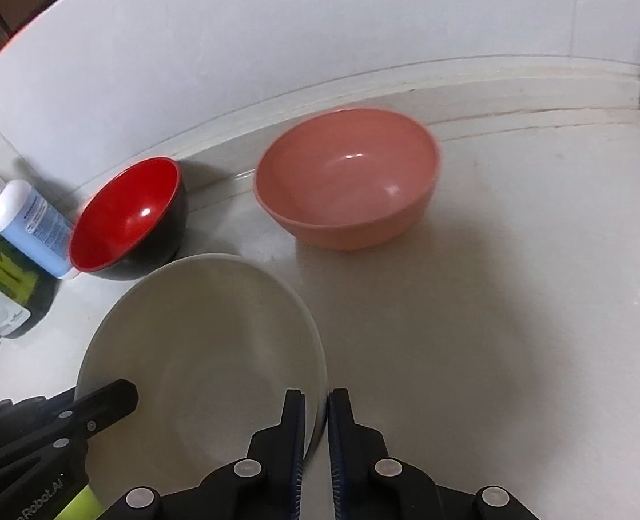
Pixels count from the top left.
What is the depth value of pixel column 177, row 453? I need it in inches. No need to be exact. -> 6 in
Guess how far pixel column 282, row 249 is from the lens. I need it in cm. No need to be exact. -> 27 cm
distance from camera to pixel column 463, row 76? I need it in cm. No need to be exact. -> 28 cm
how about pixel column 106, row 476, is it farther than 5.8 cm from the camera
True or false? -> true
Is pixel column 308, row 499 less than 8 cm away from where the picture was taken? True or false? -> false
